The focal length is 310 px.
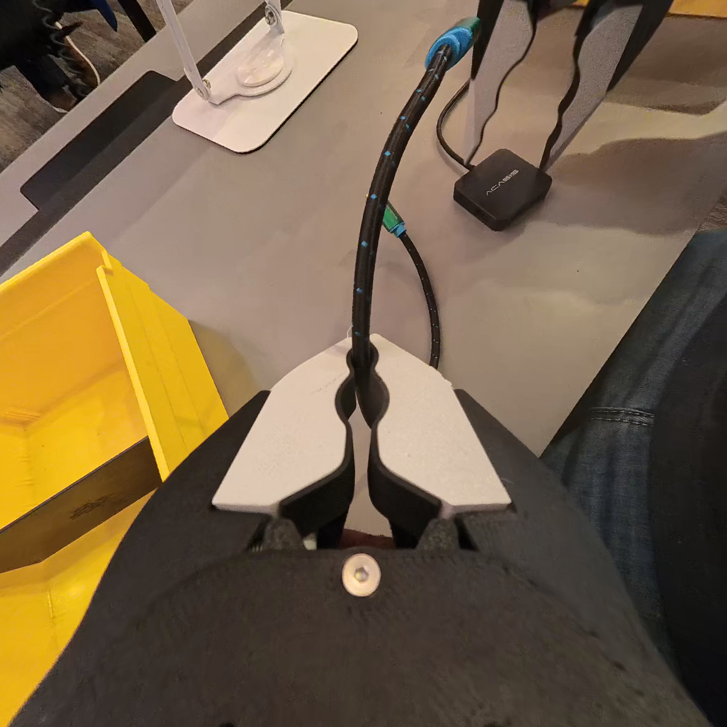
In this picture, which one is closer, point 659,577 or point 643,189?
point 659,577

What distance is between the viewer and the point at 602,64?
19.4 cm

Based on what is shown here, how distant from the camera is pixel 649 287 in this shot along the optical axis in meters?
0.226

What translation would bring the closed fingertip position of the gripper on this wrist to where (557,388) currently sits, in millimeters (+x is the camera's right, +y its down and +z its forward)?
(138, 28, 74)

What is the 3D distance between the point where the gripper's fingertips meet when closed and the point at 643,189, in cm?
28.5

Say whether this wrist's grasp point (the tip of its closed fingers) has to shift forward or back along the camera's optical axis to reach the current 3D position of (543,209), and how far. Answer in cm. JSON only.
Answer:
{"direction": "forward", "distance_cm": 11.9}

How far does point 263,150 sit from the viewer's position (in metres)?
0.352

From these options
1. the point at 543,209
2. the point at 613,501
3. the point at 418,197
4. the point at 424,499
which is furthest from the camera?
the point at 418,197

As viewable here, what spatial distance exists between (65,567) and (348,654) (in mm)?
330

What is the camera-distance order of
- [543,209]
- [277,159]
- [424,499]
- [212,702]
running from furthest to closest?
[277,159]
[543,209]
[424,499]
[212,702]

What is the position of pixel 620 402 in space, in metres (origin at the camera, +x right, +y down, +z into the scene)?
(0.198, 0.030, 0.236)

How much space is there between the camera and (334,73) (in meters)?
0.369

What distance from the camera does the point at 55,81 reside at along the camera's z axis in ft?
4.302

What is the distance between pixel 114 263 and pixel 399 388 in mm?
236

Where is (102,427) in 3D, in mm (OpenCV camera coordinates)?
(-235, 57, 275)

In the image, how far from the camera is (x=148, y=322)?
215mm

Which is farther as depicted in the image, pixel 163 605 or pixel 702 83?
pixel 702 83

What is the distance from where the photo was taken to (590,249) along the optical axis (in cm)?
24.3

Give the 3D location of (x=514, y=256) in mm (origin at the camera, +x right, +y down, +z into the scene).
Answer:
(125, -89, 254)

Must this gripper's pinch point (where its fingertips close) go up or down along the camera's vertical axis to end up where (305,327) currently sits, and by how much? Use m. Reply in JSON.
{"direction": "up", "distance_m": 0.021}

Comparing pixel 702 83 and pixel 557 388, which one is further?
pixel 702 83

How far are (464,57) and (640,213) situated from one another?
10.24 inches

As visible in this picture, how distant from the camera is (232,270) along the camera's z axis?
0.306m

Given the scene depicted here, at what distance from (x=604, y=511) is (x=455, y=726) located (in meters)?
0.235

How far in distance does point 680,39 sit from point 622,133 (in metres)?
0.126

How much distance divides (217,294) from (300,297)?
88 millimetres

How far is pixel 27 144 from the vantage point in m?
1.760
